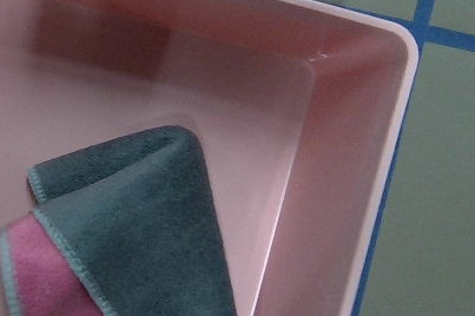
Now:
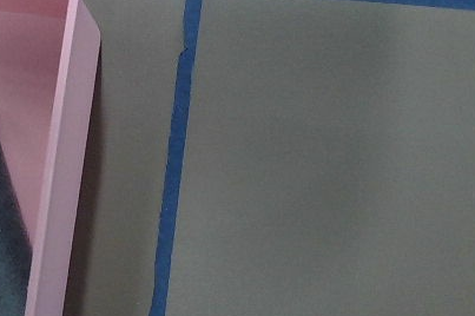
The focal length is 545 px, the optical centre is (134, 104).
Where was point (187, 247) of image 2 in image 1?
[381, 295]
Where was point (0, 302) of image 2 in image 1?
out of view
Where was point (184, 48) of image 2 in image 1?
hidden
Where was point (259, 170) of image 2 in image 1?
[458, 226]
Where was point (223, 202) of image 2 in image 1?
[420, 254]
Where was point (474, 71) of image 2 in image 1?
out of view
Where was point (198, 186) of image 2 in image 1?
[398, 237]
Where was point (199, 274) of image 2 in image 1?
out of view
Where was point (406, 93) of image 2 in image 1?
out of view
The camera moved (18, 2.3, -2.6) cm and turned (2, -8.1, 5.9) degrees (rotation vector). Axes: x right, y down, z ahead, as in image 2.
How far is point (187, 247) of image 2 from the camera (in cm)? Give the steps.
Same point in image 1: (381, 295)
Lens distortion: small
With the camera's turn undone = (381, 295) rotated by (-2, 8.1, -5.9) degrees = (507, 300)
Parallax in x = 507 - 187 = 320 px
Pixels from centre = 507 - 134 = 373 px
Depth = (focal length * move right - pixels from centre * move ahead) / parallax = (545 * 18 - 373 * (-2.6)) / 320 = (9810 - (-969.8)) / 320 = 10779.8 / 320 = 33.7 cm
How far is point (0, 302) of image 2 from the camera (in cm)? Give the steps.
Same point in image 1: out of view, so can't triangulate
Depth by eye: about 33.1 cm
